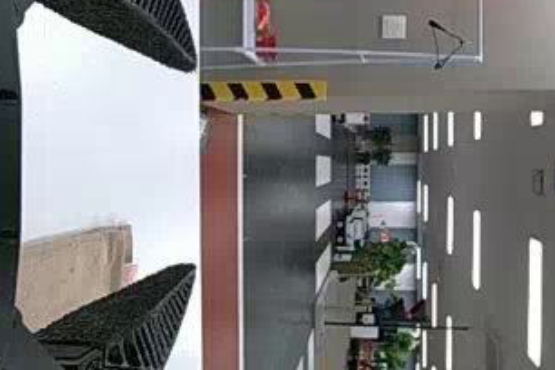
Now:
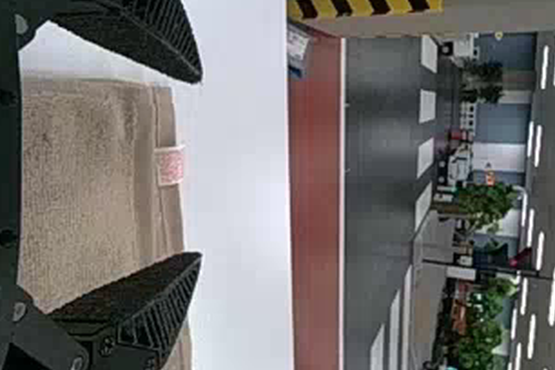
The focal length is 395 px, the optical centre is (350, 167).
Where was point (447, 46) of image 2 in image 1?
[339, 114]
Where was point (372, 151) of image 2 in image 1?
[270, 217]
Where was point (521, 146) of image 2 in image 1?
[411, 203]
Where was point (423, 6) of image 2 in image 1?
[310, 95]
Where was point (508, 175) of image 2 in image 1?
[402, 231]
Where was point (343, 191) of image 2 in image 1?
[242, 259]
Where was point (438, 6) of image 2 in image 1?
[323, 95]
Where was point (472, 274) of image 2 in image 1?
[375, 332]
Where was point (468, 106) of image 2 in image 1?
[362, 167]
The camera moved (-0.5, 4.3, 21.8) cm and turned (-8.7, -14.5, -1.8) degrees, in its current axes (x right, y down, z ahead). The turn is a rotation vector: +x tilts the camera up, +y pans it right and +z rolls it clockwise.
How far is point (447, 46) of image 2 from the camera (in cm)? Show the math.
Match in image 1: (339, 114)
Lens distortion: small
Corrected for the turn = (339, 114) rotated by (8.7, 14.5, 1.8) degrees = (445, 50)
Shift in y = 50 - 46 = 4 px, too small to triangulate
Depth ~ 836.3 cm
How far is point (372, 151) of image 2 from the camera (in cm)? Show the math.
Match in image 1: (270, 217)
Lens distortion: small
Corrected for the turn = (270, 217) rotated by (8.7, 14.5, 1.8) degrees = (371, 155)
Shift in y = 155 - 151 = 4 px, too small to triangulate
Depth ~ 389.9 cm
